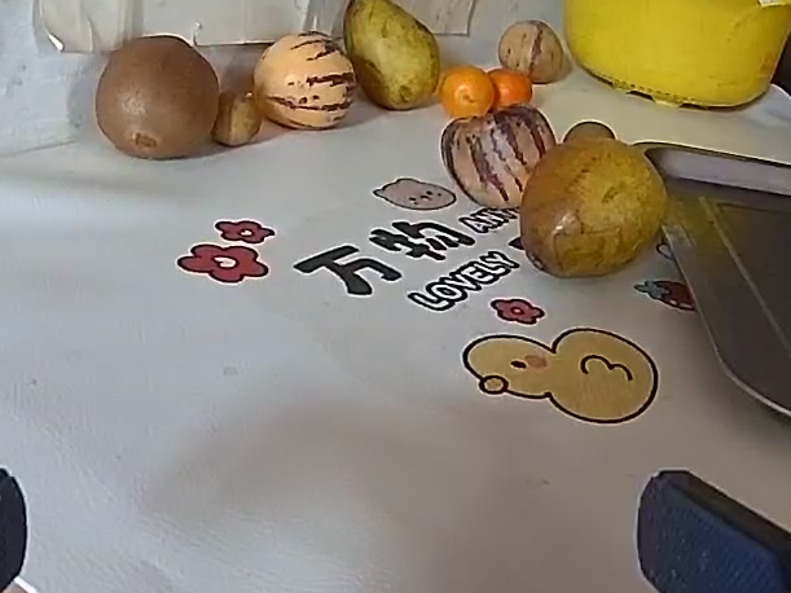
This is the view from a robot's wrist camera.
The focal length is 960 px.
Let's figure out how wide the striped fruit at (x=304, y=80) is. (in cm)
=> 5.1 cm
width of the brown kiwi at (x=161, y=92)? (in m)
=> 0.055 m
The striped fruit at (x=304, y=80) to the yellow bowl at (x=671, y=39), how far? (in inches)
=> 11.8 in
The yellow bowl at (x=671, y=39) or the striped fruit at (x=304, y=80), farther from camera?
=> the yellow bowl
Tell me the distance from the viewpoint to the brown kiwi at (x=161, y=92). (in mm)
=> 412 mm
